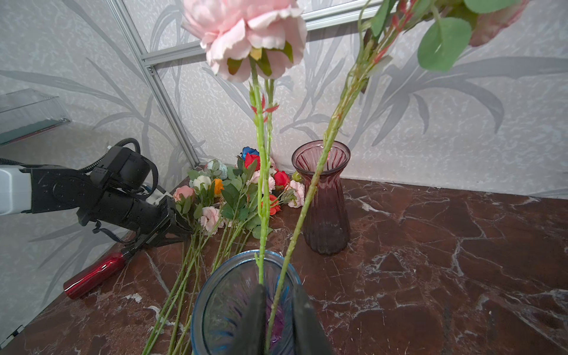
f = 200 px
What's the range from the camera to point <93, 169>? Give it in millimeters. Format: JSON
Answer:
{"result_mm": 354}
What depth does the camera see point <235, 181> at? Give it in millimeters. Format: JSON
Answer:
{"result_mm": 578}
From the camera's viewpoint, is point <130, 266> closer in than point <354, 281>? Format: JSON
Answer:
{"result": false}
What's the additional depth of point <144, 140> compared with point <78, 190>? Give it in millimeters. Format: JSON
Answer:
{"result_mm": 429}
